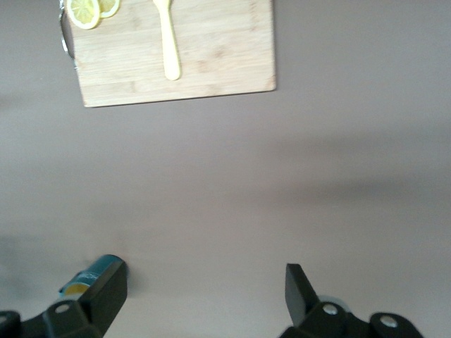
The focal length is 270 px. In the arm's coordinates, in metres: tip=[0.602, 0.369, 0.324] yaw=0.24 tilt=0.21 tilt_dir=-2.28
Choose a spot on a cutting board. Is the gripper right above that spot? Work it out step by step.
Cutting board: at (224, 39)
Spot straight below the gripper: (250, 161)
Offset right in the picture ~ -0.040 m
Offset up in the picture ~ 0.195 m
Picture right, in the arm's axes = (cos(yaw), sin(yaw)) = (cos(0.24), sin(0.24)) = (0.971, 0.238)
Picture up, in the arm's axes = (-sin(yaw), cos(yaw)) = (-0.238, 0.971)
Move = offset right * picture right + offset up * picture up = -0.040 * (0.971, 0.238) + 0.195 * (-0.238, 0.971) = (-0.085, 0.180) m
New position = tip + move = (0.602, 0.369) + (-0.085, 0.180) = (0.517, 0.549) m
Length of the move = sqrt((-0.085)**2 + 0.180**2) = 0.199 m
Lined up (within 0.02 m)? 0.199 >= 0.02, so no
